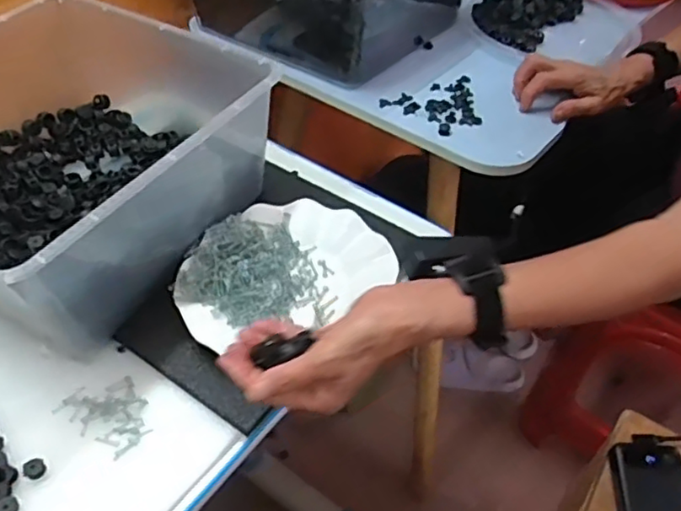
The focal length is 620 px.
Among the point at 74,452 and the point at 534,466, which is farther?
the point at 534,466

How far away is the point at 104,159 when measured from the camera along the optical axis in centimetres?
69.9

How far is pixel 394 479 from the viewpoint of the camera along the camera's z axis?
118.4 centimetres

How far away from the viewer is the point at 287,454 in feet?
3.938

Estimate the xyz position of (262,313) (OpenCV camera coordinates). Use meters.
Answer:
(-0.066, 0.049, 0.550)

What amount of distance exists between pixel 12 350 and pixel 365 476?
0.790m

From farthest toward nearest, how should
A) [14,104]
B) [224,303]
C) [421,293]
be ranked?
[14,104]
[224,303]
[421,293]

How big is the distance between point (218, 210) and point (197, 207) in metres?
0.027

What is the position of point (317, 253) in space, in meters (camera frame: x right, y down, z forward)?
(-0.021, -0.003, 0.598)

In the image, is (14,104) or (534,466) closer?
(14,104)

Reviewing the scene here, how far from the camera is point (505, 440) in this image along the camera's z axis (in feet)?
4.018

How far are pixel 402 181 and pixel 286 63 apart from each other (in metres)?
0.621

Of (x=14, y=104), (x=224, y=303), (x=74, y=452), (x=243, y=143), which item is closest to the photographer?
(x=74, y=452)

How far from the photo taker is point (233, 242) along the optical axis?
583 millimetres

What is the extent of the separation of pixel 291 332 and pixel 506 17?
587mm

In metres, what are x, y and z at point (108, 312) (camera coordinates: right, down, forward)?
(-0.185, 0.045, 0.523)

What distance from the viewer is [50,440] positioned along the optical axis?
0.497 meters

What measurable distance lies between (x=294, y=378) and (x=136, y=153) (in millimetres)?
397

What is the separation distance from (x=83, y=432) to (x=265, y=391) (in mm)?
178

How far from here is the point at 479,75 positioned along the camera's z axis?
734mm

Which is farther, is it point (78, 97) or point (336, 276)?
point (78, 97)

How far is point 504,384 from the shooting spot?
1.231 m

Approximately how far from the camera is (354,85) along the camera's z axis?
27.58 inches
